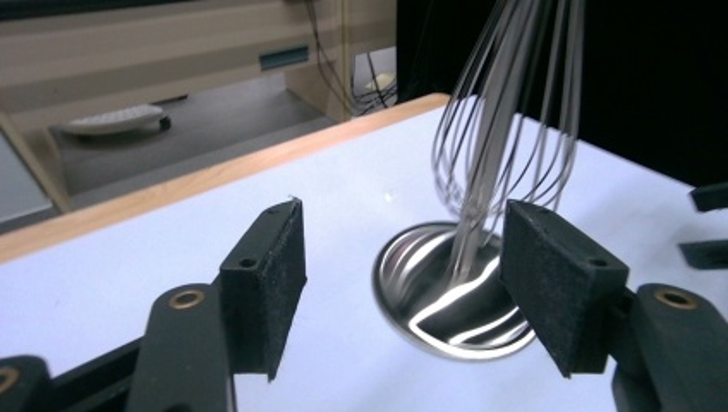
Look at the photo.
- From the spot at pixel x=78, y=35, how far is the spot at pixel x=208, y=48, in centimeters?
- Approx. 36.3 cm.
- Camera-wise, the spot at pixel x=191, y=95 or the spot at pixel x=208, y=48, which is closer?
- The spot at pixel x=208, y=48.
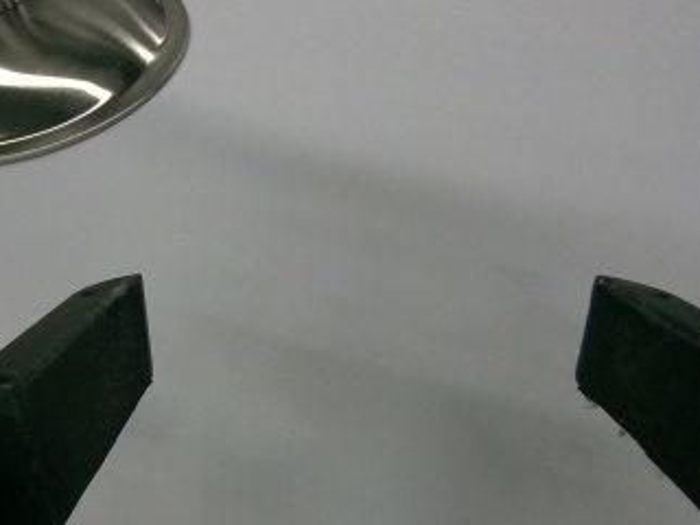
- From the spot at pixel x=226, y=488, how far is the spot at pixel x=263, y=226, in centimeters?
- Approx. 7.5 cm.
- Camera-wise, the spot at pixel x=226, y=488 or the spot at pixel x=582, y=62, which is closer?
- The spot at pixel x=226, y=488.
